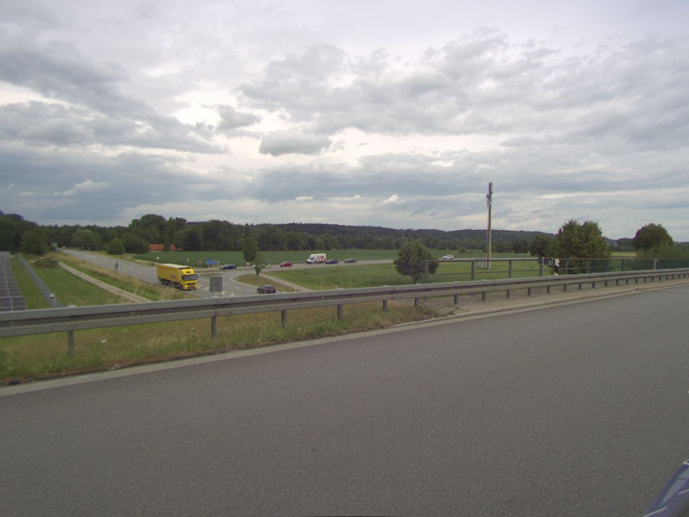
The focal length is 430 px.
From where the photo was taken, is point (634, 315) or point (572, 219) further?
point (572, 219)

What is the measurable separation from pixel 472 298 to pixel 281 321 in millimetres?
6433

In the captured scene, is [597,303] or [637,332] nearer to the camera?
[637,332]

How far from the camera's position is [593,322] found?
9398 millimetres

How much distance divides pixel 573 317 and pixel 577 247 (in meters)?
56.8

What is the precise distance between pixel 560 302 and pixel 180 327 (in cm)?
1091

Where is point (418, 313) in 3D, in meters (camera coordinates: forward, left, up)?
(9.57, -1.67, -1.17)

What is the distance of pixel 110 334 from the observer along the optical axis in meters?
8.50

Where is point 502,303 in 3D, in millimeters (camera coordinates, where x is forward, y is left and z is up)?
(12006, -4483, -1236)

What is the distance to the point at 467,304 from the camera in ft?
38.3

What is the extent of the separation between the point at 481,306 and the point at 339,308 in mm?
4564

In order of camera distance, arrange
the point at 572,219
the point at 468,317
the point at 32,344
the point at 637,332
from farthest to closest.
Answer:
the point at 572,219 > the point at 468,317 > the point at 637,332 > the point at 32,344

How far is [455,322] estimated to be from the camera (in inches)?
365

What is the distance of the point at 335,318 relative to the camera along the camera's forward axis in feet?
29.0

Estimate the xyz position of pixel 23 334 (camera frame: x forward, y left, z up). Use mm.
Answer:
(5289, 3896, -880)

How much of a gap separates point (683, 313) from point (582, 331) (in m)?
4.89

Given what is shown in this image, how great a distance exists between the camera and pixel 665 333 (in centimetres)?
805

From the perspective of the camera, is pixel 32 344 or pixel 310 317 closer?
pixel 32 344

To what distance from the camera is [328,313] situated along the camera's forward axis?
31.5 ft

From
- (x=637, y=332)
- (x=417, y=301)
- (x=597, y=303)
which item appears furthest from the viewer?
(x=597, y=303)

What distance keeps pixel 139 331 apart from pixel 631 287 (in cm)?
1888

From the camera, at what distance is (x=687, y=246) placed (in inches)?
1582

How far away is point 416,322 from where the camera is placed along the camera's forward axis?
9187 millimetres
